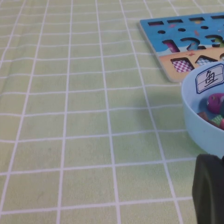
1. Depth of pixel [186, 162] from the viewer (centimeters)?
The camera is 26.8 cm from pixel [186, 162].
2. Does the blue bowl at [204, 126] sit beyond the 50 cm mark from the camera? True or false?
false
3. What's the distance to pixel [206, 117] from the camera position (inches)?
Around 10.9 in.
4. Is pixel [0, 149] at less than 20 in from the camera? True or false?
true
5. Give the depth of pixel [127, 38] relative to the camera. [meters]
0.460 m from the camera.
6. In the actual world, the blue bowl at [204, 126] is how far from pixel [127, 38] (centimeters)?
~25.7 cm
